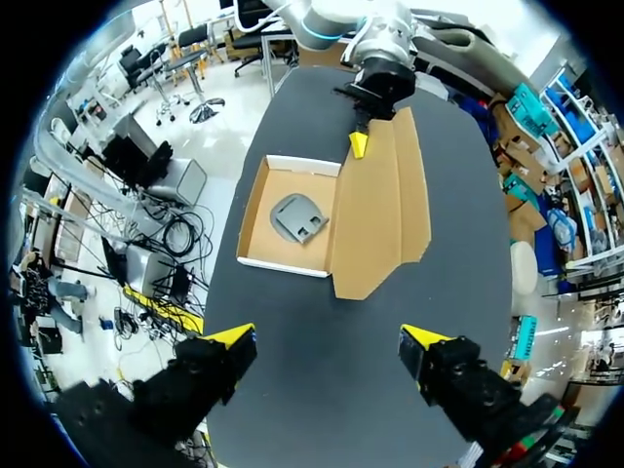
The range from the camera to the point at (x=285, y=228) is 341 mm.
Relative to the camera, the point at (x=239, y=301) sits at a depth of 322 mm.
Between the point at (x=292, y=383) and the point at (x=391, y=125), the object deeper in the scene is the point at (x=292, y=383).
